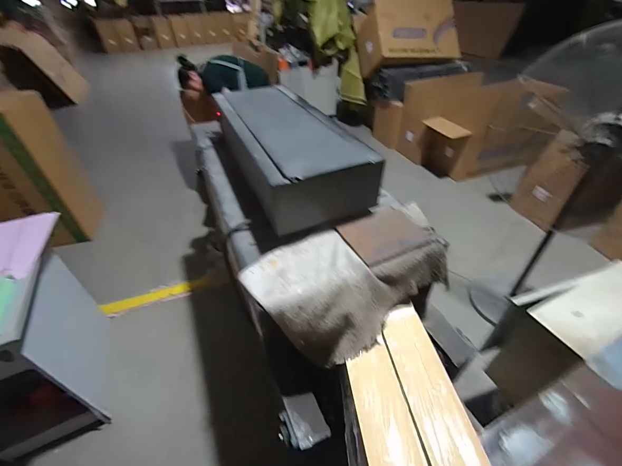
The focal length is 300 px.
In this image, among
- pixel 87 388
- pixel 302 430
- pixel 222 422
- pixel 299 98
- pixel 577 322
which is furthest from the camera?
pixel 222 422

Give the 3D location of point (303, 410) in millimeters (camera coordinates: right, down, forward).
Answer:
(-19, 451, 754)

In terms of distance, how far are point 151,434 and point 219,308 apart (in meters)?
0.791

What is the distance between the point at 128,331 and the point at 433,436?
1.626 m

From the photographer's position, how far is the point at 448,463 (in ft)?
1.706

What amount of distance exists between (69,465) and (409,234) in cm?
168.0

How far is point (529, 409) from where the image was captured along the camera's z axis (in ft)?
2.312

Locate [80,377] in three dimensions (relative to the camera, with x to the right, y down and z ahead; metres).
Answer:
(-1.058, 0.664, 1.360)

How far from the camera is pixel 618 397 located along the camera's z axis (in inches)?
28.03

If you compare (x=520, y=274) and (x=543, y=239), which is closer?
(x=543, y=239)

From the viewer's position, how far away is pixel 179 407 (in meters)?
1.692

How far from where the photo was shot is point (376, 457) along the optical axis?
0.535 meters

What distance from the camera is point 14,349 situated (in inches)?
36.27

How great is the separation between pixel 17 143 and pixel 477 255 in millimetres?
3139

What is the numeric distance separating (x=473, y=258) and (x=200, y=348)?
81.89 inches

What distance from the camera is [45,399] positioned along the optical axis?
4.706ft

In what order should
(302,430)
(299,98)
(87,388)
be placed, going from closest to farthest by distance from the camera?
(302,430) → (299,98) → (87,388)

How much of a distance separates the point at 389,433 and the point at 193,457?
5.162 feet

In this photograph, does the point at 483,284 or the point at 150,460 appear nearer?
the point at 150,460

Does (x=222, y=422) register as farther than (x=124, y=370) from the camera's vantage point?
Yes

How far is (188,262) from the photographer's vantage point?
2052mm

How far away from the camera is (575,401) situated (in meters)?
0.710

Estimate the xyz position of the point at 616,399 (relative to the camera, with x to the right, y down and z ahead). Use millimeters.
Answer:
(733, 399, 709)
